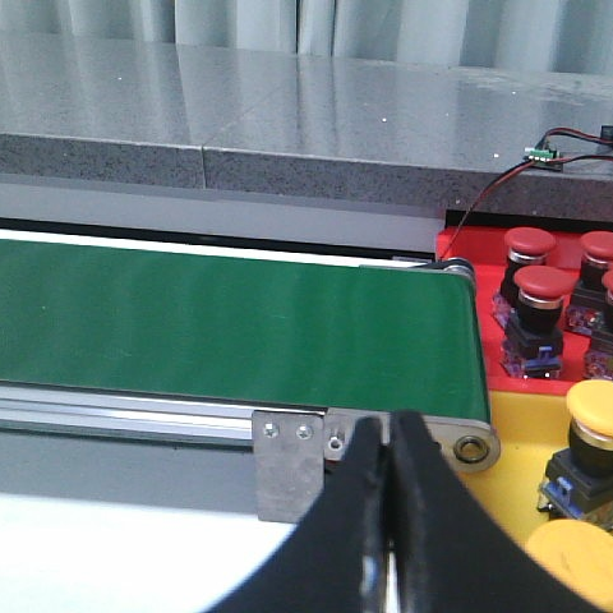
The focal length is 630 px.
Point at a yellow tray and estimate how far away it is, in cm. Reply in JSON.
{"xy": [530, 422], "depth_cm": 37.6}
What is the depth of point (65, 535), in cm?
30.7
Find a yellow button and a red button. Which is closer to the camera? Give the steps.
Yellow button: at (607, 408), depth ≈ 29.0 cm
Red button: at (542, 281), depth ≈ 39.7 cm
Compare the depths: 29.0 < 39.7
Closer to the camera: yellow button
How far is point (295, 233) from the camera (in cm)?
60.4
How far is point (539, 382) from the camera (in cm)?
38.1
